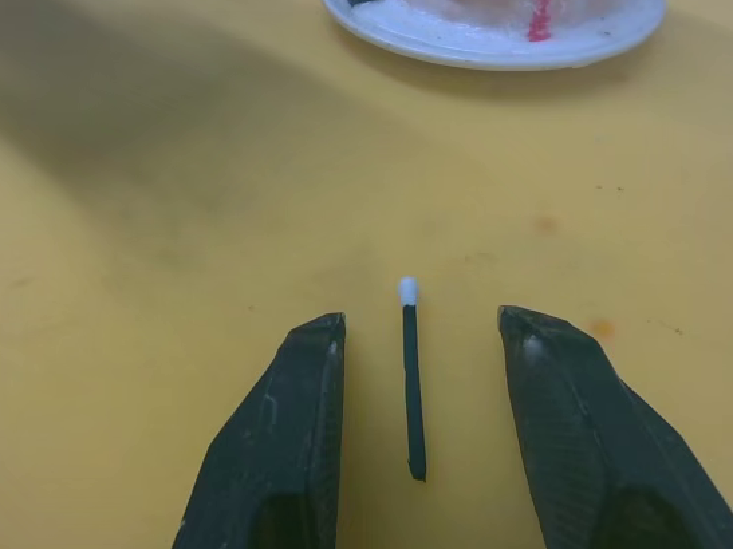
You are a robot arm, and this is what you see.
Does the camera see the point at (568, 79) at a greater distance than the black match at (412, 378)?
Yep
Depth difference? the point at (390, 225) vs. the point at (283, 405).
Roughly 5.2 cm
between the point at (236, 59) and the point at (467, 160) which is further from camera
The point at (236, 59)
